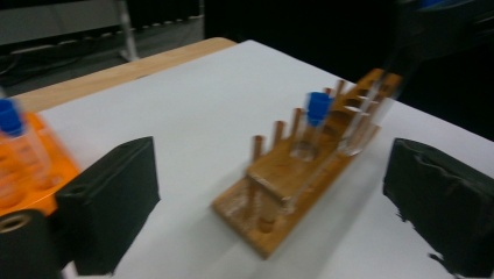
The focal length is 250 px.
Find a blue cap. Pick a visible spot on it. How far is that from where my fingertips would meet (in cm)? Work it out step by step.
Where the fingertips would meet: pixel (268, 156), depth ≈ 11.4 cm
Blue cap: pixel (11, 122), depth ≈ 14.8 cm
Ahead = object depth - fingertip depth = 14.8 - 11.4 = 3.4 cm
Right of the fingertips ≈ -14.8 cm
Down from the fingertips ≈ -1.8 cm
Total distance = √(ahead² + right² + down²) = √(3.4² + (-14.8)² + (-1.8)²) = 15.3 cm
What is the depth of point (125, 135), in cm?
30.3
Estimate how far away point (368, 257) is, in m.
0.22
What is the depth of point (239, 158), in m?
0.29
